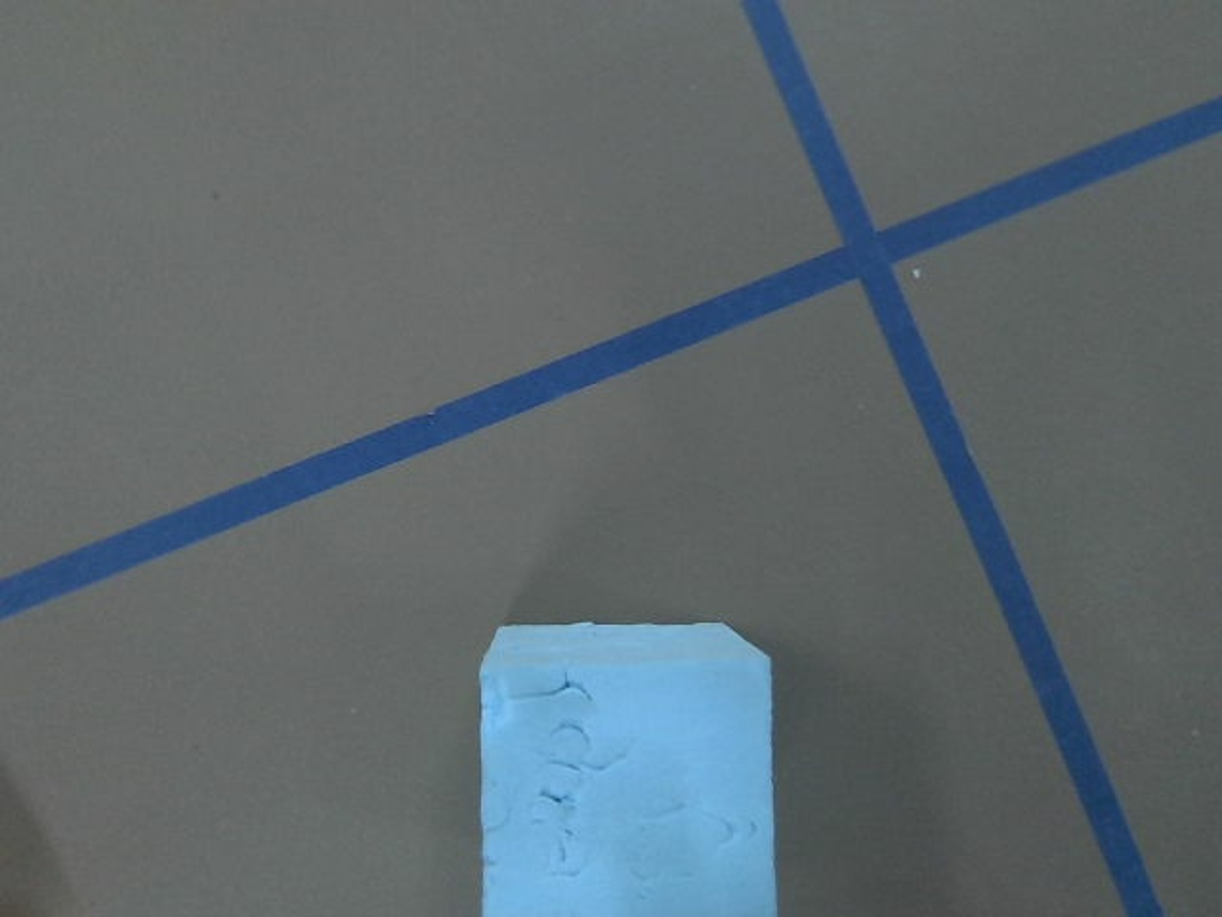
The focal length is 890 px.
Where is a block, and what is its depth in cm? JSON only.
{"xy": [629, 776], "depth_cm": 18.0}
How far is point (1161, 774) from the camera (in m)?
0.249
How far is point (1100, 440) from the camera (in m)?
0.253
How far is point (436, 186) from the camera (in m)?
0.246
